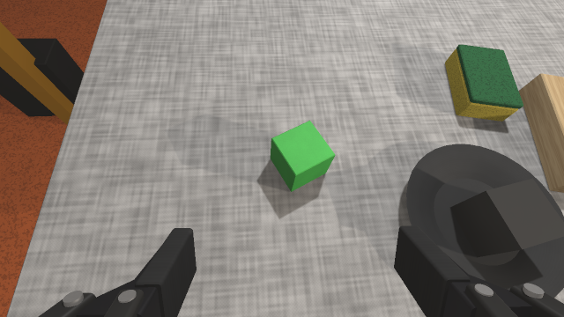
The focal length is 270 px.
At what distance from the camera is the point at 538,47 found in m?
0.392

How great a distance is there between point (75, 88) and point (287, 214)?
1419mm

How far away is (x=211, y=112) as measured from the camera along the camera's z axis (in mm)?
304

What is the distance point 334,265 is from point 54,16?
2.250m

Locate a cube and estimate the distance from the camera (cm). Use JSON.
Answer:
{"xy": [300, 155], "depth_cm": 24.0}

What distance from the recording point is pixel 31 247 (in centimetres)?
23.1

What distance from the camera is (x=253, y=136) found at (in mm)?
294

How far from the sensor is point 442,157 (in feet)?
0.922

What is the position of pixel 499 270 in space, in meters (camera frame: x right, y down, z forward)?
(0.192, 0.100, 0.242)

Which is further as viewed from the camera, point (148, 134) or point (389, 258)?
point (148, 134)

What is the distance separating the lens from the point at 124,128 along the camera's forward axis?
288mm

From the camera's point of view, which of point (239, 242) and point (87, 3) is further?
point (87, 3)

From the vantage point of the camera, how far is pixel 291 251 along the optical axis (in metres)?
0.243

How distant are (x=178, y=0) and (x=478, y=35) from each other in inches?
17.05

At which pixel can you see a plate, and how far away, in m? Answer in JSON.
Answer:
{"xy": [462, 181], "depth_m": 0.282}

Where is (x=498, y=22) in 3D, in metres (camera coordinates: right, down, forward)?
(0.327, -0.206, 0.412)

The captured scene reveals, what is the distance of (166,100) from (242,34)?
0.455 ft

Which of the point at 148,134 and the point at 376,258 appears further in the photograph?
the point at 148,134

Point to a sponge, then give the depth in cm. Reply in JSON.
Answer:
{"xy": [482, 83], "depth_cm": 30.9}

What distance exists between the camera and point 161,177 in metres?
0.266
